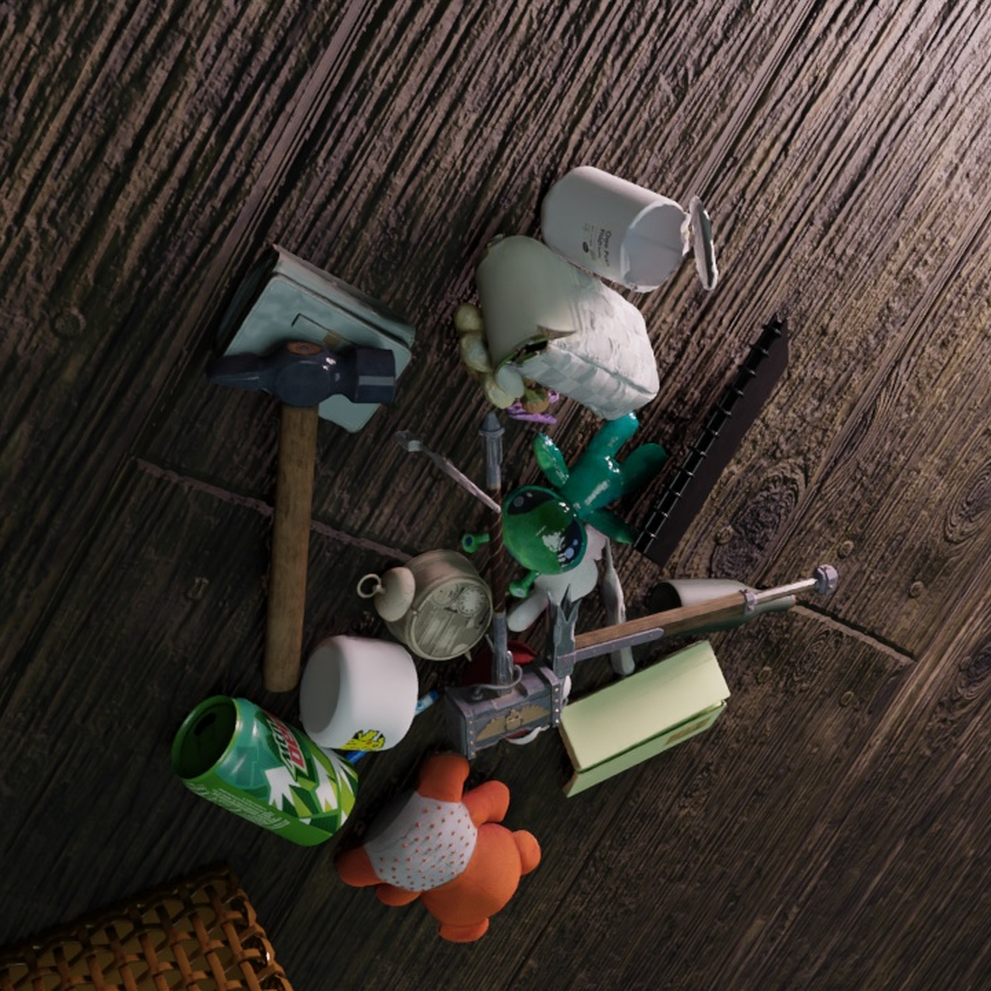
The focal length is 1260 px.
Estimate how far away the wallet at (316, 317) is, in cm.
93.2
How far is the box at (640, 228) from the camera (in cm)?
97.6
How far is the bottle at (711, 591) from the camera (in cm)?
128.6
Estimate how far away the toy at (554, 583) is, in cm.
116.4
